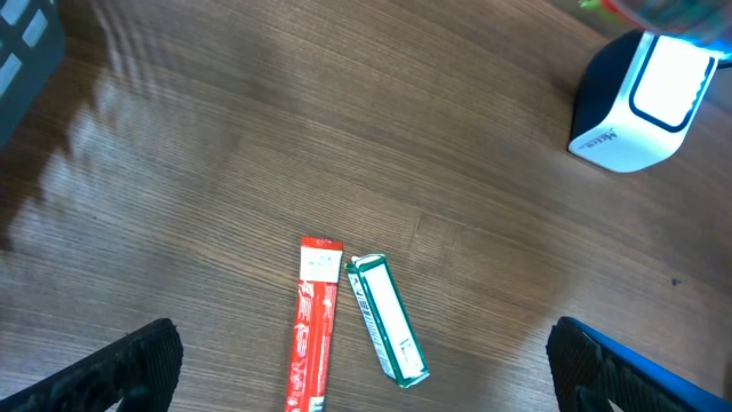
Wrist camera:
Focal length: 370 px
Query: Compute the real length of the green box at x=397, y=347.
Result: 0.099 metres
Query: If you stretched a string from the red packet at x=321, y=251 straight to the green box at x=397, y=347, how long would it be?
Result: 0.090 metres
Query: Quick check: width of the green box at x=397, y=347?
Result: 0.031 metres
